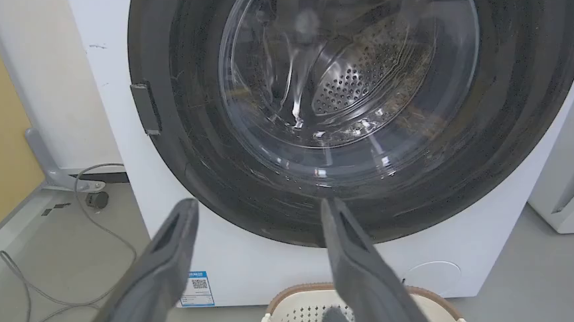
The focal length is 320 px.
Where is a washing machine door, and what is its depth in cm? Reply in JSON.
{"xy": [359, 156], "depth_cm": 48.0}
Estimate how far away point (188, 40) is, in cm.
35.1
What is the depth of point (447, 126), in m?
0.412
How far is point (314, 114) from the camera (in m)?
0.463
